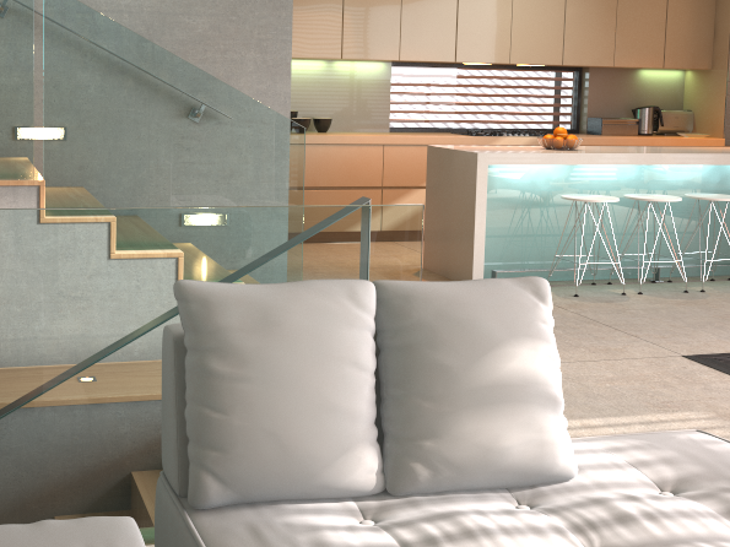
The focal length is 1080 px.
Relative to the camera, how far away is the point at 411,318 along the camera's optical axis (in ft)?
8.53

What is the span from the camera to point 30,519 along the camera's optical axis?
3.01 metres

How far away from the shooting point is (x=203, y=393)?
239cm

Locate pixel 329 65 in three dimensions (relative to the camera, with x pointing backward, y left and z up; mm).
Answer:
(-9429, 310, 1826)

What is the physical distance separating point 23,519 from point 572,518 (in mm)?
1503

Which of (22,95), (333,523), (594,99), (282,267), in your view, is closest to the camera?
(333,523)

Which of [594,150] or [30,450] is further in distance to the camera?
[594,150]

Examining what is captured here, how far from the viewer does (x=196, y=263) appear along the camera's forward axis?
3053 mm

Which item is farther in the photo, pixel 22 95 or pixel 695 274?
pixel 695 274

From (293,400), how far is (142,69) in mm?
2961

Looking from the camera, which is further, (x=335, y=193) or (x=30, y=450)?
(x=335, y=193)

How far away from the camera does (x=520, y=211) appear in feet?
24.6

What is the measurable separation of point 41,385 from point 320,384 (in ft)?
3.07

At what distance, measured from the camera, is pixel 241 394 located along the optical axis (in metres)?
2.39

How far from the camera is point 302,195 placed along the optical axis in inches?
211

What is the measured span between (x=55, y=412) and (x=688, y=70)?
896 centimetres

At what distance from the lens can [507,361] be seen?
2.63 meters

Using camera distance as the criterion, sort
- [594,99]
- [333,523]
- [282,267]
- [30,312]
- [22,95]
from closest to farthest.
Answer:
[333,523], [30,312], [282,267], [22,95], [594,99]

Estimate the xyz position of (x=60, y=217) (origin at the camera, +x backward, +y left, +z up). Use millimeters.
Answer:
(-2894, 828, 150)

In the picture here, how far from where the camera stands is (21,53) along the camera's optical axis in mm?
4762

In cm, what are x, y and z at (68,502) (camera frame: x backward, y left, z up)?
(-304, 83, -64)

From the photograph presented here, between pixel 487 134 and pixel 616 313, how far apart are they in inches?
131

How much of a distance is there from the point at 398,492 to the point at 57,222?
3.81 feet
